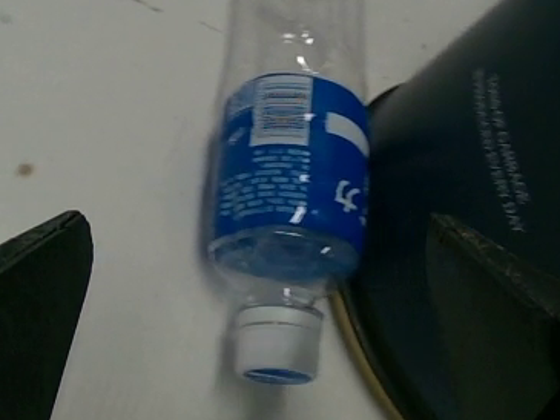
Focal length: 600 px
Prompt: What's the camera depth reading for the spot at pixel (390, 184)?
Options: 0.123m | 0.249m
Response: 0.249m

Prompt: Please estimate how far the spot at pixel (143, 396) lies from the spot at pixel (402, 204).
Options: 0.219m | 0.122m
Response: 0.122m

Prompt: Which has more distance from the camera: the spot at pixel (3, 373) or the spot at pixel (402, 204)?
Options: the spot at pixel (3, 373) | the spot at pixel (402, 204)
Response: the spot at pixel (402, 204)

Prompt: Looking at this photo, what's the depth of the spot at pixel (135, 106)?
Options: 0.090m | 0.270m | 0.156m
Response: 0.270m

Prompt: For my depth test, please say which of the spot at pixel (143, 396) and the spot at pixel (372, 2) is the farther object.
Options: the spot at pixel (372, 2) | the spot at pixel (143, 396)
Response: the spot at pixel (372, 2)

